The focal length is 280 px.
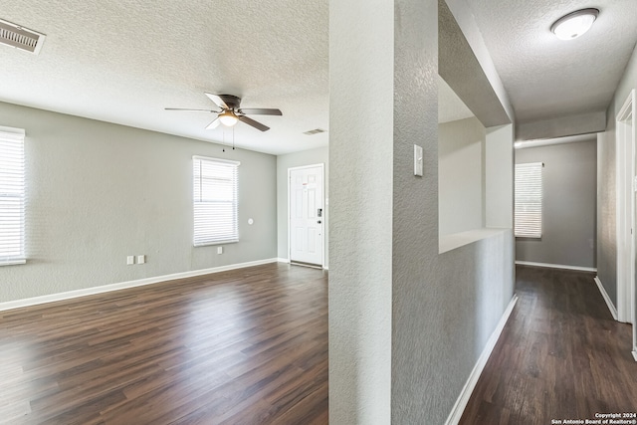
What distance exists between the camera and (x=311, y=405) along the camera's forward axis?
174 centimetres

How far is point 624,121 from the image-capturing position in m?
2.90

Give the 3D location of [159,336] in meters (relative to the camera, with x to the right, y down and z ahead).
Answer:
(-1.51, 1.18, 2.68)

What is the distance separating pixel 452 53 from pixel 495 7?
15.9 inches

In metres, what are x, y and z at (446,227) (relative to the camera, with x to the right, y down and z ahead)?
(1.93, 0.22, 4.25)

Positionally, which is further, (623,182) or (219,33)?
(623,182)

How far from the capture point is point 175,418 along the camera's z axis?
5.36ft

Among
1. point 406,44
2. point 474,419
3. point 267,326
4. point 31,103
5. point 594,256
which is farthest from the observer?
point 594,256

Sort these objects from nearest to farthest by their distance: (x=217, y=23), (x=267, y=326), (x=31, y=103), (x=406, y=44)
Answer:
(x=406, y=44) < (x=217, y=23) < (x=267, y=326) < (x=31, y=103)

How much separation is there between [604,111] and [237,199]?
6.08 metres

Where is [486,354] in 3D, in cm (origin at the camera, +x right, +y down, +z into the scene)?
(133, 113, 224)

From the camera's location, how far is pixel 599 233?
13.9 ft

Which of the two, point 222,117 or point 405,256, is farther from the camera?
point 222,117

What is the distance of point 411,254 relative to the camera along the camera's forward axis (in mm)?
1103

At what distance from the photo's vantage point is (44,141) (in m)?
3.74

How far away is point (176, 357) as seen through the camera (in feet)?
7.57

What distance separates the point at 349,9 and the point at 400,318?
45.5 inches

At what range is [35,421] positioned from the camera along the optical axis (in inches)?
63.8

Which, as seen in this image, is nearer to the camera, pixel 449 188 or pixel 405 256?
pixel 405 256

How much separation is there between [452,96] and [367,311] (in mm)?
3160

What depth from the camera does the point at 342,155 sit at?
1.07m

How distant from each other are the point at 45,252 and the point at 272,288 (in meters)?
3.04

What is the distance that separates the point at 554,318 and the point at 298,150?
509 cm
